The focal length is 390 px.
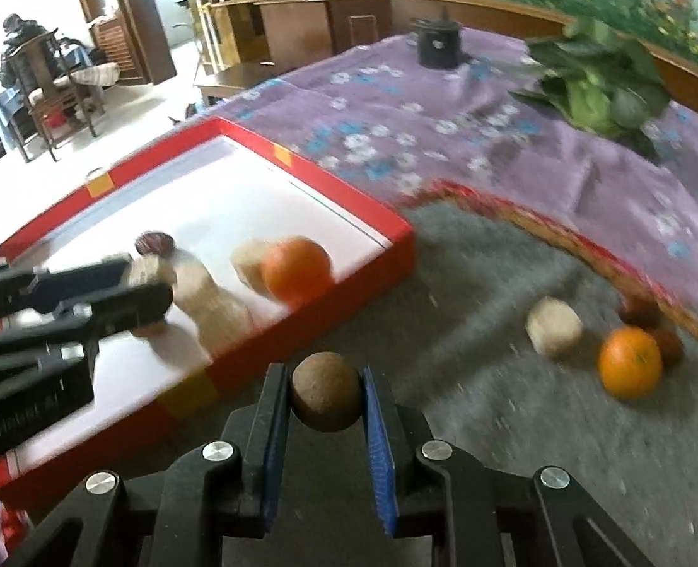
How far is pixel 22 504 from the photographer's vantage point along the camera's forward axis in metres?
0.12

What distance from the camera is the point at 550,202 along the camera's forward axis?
252mm

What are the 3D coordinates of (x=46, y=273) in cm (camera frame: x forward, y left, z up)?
(13.0, 12.9, 0.4)

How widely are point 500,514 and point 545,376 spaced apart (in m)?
0.12

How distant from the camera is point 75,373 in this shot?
0.09m

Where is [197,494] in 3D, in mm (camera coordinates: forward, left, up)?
(60, 27, -39)

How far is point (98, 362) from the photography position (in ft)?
0.61

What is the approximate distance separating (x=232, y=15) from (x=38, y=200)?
1705 millimetres

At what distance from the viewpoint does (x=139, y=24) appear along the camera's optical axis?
2.60m

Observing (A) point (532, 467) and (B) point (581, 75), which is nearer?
(A) point (532, 467)

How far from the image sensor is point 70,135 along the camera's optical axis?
100.68 inches

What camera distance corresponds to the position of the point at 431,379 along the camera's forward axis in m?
0.17

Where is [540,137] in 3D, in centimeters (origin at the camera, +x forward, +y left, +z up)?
(31.8, -18.3, 13.6)

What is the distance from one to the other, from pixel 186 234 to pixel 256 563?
0.21 m

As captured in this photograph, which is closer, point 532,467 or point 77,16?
point 532,467

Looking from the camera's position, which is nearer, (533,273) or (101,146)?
(533,273)

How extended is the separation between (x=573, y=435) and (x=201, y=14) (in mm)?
2321

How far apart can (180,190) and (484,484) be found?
1.028 ft

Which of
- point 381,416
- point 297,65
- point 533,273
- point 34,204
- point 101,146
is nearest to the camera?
point 381,416

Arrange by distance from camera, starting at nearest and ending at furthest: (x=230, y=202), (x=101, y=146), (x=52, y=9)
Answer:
(x=230, y=202)
(x=101, y=146)
(x=52, y=9)

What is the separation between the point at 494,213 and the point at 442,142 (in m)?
0.11

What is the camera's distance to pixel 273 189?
0.930ft

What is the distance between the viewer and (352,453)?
153mm
